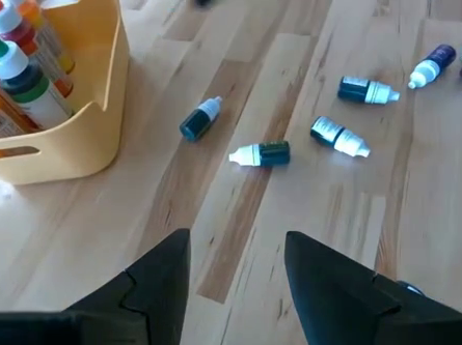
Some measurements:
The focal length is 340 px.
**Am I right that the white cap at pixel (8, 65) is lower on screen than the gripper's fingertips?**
no

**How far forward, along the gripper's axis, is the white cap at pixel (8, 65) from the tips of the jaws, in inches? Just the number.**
6.9

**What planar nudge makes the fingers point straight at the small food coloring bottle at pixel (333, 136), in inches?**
3.4 right, 0.2 up

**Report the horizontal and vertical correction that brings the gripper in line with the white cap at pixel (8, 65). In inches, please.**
6.6 left, 2.3 up

